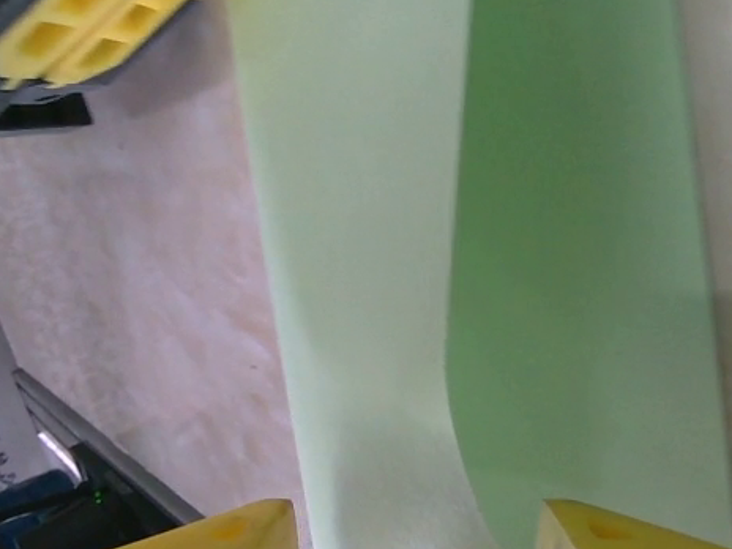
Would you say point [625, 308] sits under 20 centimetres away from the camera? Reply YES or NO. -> YES
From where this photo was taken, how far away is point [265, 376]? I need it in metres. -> About 0.198 metres
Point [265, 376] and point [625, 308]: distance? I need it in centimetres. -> About 13.1 centimetres
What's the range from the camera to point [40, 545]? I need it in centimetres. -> About 38.5 centimetres
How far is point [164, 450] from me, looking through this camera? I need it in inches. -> About 12.7 inches
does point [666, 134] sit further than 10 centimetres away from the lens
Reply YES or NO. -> NO
